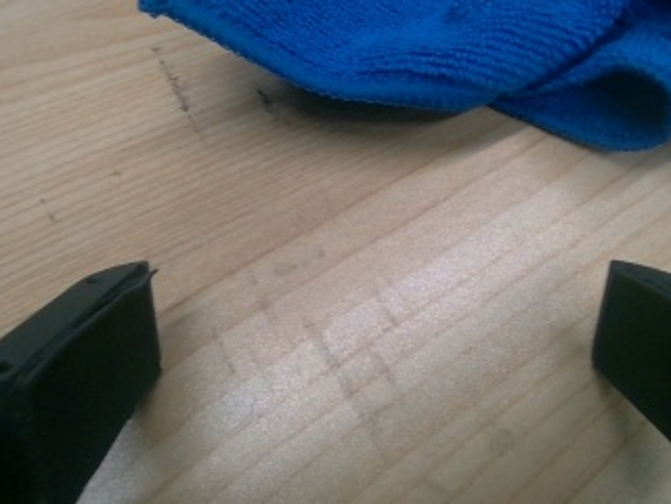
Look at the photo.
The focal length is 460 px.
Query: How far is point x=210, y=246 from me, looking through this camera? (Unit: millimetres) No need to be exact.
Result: 107 mm
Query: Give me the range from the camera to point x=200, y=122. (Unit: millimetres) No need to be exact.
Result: 123 mm
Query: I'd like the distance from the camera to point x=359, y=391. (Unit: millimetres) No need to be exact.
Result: 92 mm
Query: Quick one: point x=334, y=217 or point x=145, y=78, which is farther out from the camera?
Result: Point x=145, y=78
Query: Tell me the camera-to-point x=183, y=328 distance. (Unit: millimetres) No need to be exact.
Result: 98 mm
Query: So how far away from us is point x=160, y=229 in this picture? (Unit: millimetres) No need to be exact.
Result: 109 mm
